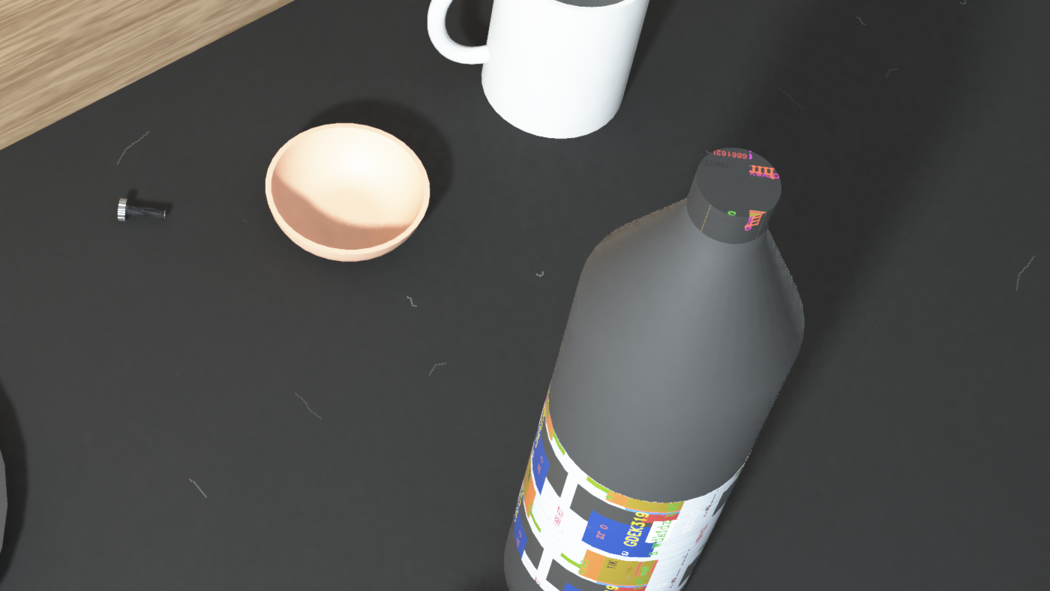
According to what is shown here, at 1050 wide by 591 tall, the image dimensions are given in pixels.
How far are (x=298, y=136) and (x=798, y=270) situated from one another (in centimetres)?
28.4

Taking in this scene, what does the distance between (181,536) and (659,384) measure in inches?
11.94

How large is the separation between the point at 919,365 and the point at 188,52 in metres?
0.444

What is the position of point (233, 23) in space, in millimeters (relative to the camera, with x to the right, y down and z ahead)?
(-167, -156, 1024)

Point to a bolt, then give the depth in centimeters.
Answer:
[137,211], 94.1 centimeters

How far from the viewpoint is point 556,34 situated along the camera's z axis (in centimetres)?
94.6

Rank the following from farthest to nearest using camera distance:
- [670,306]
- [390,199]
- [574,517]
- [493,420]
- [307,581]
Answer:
[390,199] → [493,420] → [307,581] → [574,517] → [670,306]

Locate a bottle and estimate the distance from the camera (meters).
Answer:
(658, 388), 0.652 meters

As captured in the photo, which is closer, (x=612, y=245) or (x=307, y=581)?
(x=612, y=245)

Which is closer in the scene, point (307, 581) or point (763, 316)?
point (763, 316)

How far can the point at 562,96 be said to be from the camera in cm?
98.5

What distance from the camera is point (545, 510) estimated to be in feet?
2.527

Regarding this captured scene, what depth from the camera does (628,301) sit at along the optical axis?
0.649 meters

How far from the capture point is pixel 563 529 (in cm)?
76.4

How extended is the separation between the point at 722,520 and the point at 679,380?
0.261m

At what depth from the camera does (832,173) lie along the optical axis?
1.028 metres

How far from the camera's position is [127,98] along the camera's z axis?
3.253ft

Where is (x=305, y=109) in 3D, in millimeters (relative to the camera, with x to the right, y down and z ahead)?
(-124, -105, 1004)

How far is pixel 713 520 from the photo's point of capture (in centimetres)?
76.6
